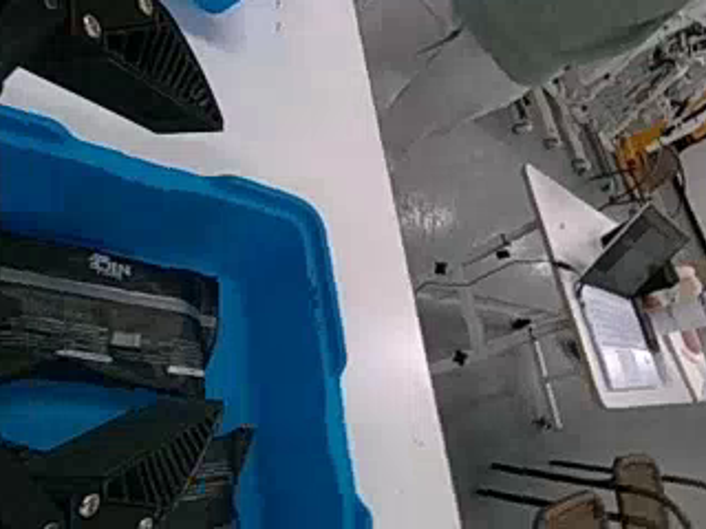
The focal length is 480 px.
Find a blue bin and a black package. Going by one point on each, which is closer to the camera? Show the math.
Blue bin: at (219, 225), depth ~ 31.6 cm
Black package: at (113, 322), depth ~ 25.7 cm
Compare the depths: 25.7 < 31.6
Closer to the camera: black package
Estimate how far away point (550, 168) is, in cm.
372.5
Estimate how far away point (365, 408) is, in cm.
41.3
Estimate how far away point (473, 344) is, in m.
1.287
